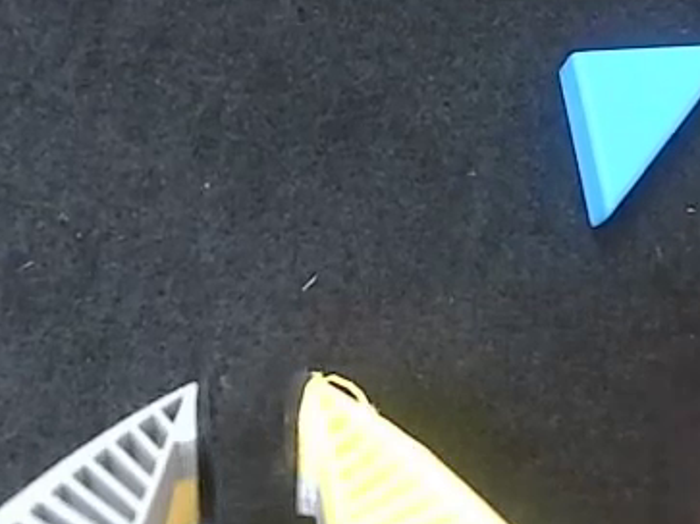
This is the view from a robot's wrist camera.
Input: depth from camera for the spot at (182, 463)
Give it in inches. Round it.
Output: 5in
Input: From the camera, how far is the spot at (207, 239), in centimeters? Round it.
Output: 16cm
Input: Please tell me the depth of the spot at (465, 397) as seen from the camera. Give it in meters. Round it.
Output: 0.16m
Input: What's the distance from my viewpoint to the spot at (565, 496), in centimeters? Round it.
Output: 16cm
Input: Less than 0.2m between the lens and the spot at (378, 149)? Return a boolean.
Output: true
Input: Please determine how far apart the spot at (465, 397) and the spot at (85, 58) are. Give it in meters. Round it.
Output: 0.10m
